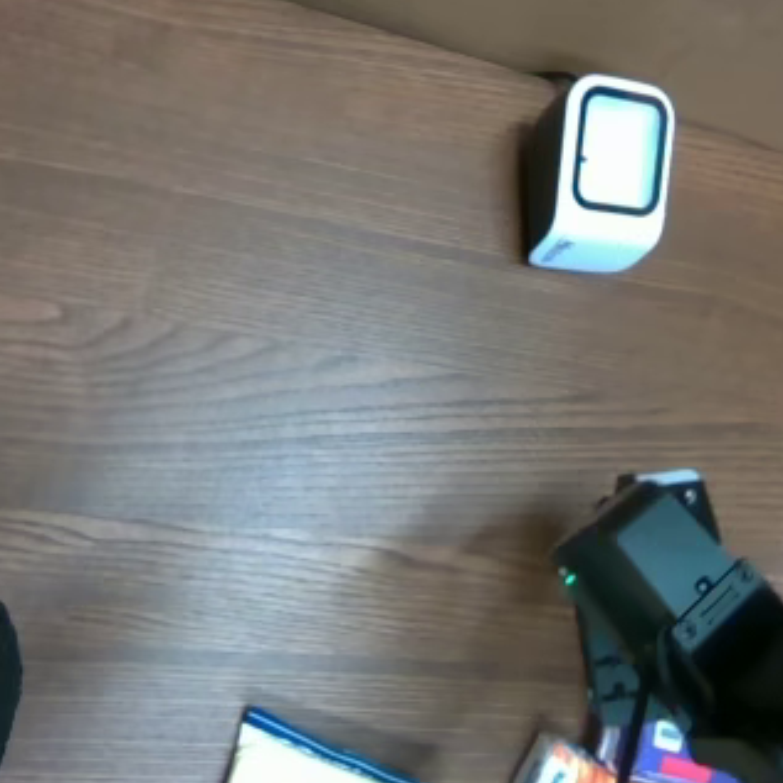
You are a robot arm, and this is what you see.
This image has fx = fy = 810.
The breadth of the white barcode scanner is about 10.6 cm.
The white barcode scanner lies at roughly 55.5 cm from the camera.
